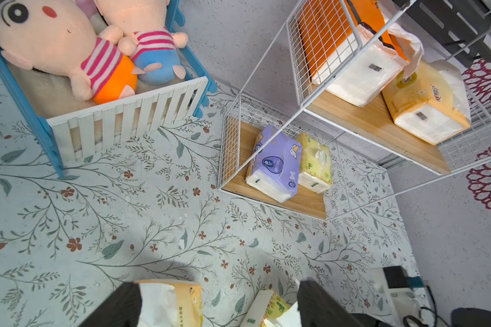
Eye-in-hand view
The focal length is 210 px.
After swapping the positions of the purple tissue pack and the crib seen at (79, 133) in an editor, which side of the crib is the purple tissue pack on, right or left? left
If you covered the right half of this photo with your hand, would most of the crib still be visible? yes
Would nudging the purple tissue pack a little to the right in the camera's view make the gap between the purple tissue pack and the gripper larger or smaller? larger
